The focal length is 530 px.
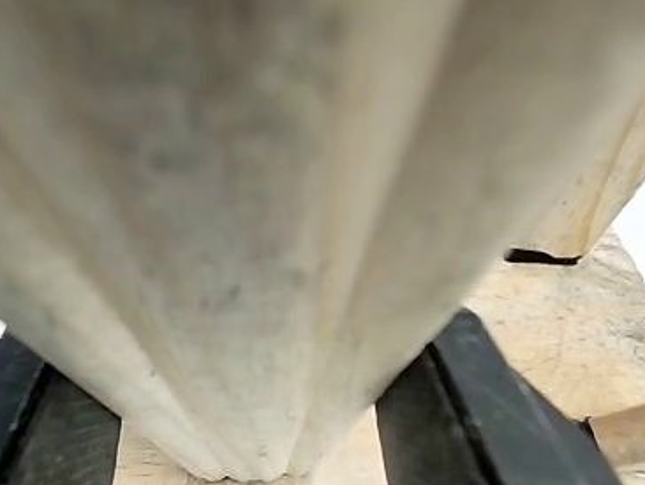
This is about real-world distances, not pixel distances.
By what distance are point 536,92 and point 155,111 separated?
0.028m

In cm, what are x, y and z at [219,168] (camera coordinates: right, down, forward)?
(-0.8, -0.6, 4.2)

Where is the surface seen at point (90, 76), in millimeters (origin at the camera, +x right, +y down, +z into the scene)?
(-16, -12, 36)

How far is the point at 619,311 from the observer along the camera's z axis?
0.680ft

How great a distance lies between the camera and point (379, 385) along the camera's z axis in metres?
0.075

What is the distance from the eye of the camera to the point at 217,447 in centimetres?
8.3

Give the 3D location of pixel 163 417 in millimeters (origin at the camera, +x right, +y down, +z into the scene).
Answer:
(-22, 25, 73)

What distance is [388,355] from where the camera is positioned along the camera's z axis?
0.067 metres

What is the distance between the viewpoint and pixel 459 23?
38 millimetres

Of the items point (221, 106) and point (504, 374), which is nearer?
point (221, 106)

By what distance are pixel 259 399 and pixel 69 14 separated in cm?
4.9

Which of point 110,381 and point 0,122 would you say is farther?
point 110,381

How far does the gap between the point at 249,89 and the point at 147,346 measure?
0.034m

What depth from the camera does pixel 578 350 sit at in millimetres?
183

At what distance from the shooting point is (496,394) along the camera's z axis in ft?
0.209

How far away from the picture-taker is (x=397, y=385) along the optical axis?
7.5 cm

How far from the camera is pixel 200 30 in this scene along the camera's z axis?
3.4 cm

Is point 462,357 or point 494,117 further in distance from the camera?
point 462,357

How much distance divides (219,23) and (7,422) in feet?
0.162

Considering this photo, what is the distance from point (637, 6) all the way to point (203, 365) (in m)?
0.050
